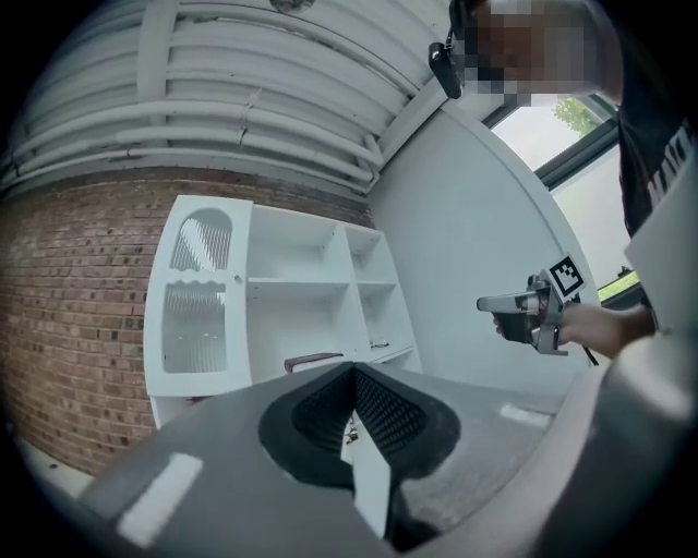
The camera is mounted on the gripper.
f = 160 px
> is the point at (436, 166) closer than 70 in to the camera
yep
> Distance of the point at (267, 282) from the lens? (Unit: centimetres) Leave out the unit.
50.2
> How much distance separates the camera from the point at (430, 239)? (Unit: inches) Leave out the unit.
39.1
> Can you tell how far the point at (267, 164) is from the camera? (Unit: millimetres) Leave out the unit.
931
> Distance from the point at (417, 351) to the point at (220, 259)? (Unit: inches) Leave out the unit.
35.2
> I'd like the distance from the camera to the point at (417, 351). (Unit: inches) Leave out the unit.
29.1
